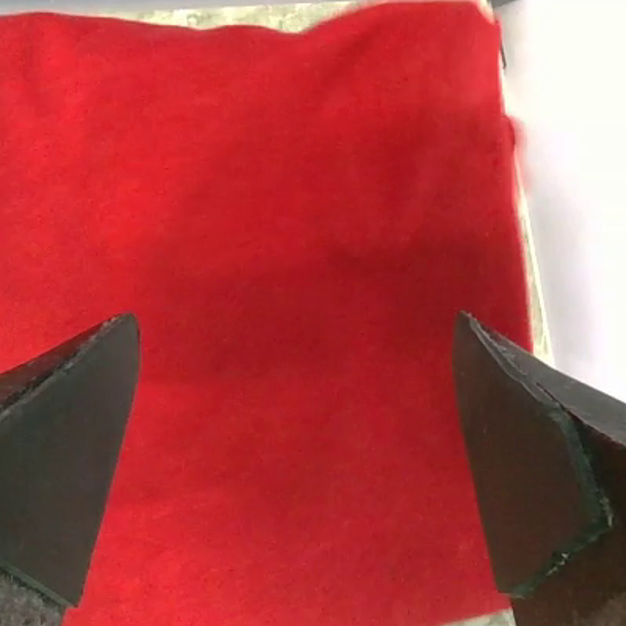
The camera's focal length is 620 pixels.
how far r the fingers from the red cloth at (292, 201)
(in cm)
9.0 cm.

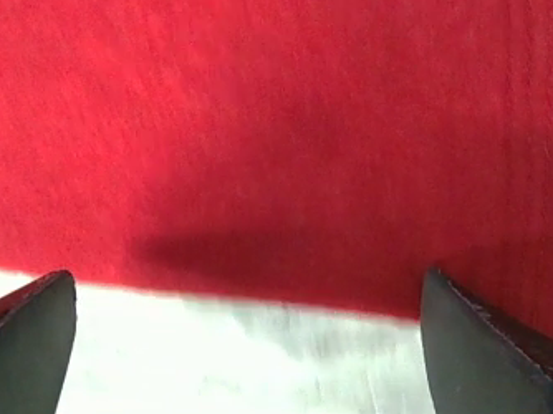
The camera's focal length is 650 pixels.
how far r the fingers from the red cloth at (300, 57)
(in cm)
5.3 cm.

